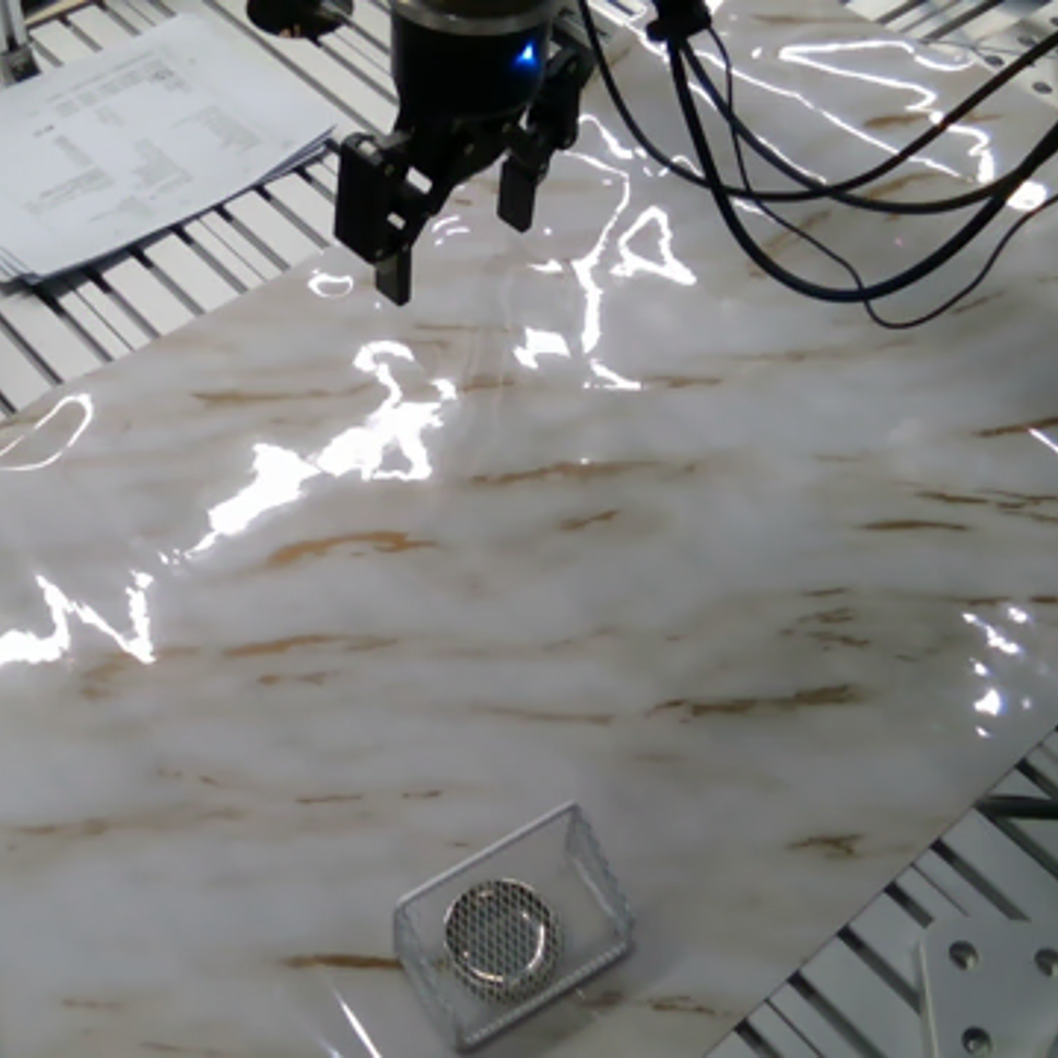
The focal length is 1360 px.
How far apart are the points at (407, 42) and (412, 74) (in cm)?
1.5
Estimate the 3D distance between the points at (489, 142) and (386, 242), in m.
0.072
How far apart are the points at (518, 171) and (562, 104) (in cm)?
4.5
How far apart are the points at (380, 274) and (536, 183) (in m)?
0.105
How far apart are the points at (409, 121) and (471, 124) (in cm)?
3.4
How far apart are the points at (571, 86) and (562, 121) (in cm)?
2.1
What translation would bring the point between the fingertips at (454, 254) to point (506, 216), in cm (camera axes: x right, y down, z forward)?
3.0, -2.5, 1.8
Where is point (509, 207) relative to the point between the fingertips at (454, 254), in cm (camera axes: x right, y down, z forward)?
3.2, -2.9, 1.2
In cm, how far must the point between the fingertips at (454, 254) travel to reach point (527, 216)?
4.7
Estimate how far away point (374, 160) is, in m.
0.635
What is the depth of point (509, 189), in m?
0.750
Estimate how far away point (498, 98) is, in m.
0.629
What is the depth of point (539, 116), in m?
0.733
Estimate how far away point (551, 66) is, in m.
0.692
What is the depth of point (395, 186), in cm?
68.1
